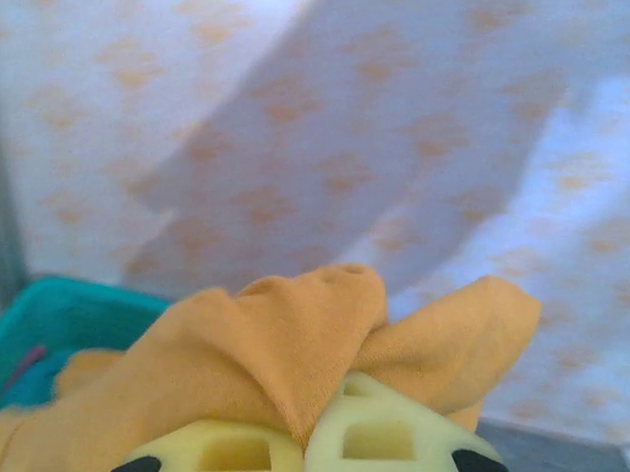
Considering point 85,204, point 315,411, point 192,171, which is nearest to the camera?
point 315,411

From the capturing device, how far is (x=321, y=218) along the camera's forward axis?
1.679 ft

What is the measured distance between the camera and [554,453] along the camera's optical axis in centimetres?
70.2

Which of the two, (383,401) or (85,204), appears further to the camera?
(85,204)

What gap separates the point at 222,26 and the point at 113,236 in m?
0.283

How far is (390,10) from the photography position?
37.8cm

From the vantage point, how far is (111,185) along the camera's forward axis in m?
0.503

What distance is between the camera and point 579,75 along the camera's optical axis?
0.400 metres

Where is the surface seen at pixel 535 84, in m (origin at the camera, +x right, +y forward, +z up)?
(0.187, 0.407, 0.129)

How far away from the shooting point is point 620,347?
0.606 meters

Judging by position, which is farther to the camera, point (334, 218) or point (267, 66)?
point (334, 218)

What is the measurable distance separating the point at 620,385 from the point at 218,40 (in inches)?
25.90

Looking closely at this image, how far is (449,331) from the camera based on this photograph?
0.335 ft

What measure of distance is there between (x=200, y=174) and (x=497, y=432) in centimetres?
55.8

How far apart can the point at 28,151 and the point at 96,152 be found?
0.240 feet

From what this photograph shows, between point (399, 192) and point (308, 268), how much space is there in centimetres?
14.3

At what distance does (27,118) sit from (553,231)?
1.777 feet

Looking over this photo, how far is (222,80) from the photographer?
422 mm

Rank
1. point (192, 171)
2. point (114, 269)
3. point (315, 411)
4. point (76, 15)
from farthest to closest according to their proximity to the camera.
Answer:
point (114, 269), point (192, 171), point (76, 15), point (315, 411)

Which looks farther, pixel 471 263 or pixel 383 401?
pixel 471 263

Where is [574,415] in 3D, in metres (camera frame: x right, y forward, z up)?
(0.370, 0.701, -0.255)

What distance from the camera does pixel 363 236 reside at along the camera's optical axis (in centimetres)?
52.4

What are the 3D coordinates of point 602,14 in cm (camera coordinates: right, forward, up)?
(22.3, 37.0, 17.2)
